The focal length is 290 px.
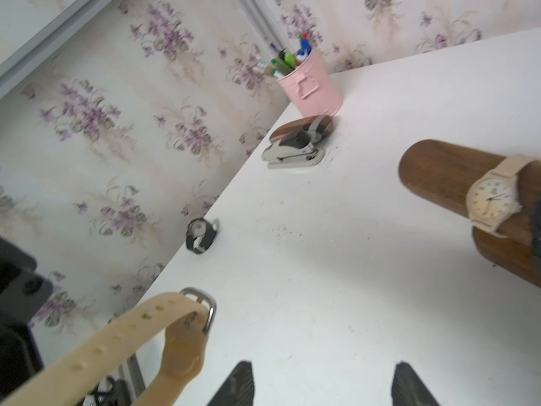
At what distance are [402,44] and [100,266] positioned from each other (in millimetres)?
770

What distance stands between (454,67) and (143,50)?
61.3 cm

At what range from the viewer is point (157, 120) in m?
0.706

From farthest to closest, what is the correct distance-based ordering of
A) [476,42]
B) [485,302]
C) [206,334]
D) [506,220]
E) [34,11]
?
[34,11]
[476,42]
[485,302]
[506,220]
[206,334]

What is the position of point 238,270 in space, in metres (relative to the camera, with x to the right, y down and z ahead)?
(-0.049, 0.106, 0.492)

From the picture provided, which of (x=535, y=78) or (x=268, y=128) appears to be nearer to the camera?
(x=535, y=78)

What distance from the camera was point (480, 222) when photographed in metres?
0.187

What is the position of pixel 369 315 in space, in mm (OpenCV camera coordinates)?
(105, 111, 288)

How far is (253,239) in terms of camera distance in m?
0.518

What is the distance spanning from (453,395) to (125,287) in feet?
2.289

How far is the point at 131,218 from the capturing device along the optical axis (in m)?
0.705

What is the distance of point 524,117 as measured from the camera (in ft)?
0.970

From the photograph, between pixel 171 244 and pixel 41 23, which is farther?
pixel 171 244

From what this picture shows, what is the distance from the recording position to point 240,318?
42.1cm

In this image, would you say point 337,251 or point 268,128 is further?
point 268,128

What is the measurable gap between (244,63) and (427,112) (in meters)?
0.518

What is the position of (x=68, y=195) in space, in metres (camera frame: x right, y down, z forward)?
(-0.391, -0.011, 0.645)

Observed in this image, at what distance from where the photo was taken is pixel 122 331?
98mm

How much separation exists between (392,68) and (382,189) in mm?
301

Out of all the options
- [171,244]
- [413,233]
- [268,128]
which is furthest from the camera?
[268,128]

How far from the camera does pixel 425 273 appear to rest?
273mm

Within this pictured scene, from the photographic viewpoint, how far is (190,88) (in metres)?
0.729

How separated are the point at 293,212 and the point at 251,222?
10.5 cm
